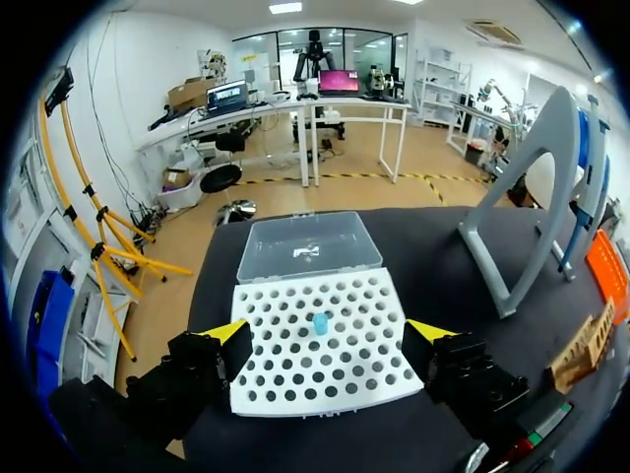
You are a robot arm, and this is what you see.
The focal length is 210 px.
the spot at column 206, row 298 depth value (cm) = 22.3
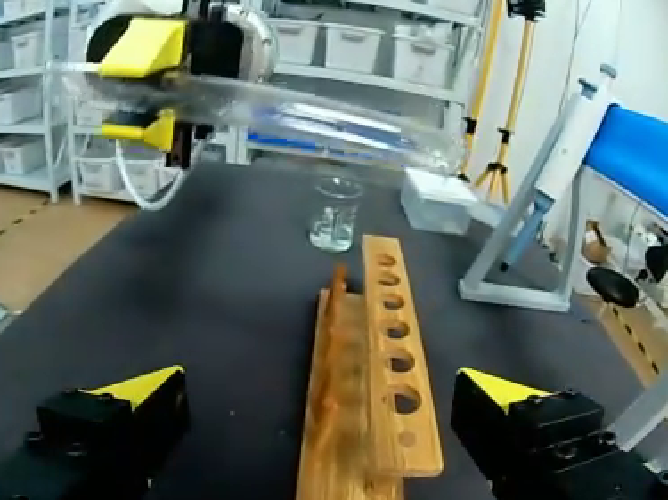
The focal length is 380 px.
the rack near column 369, row 390 depth value (cm) = 19.4
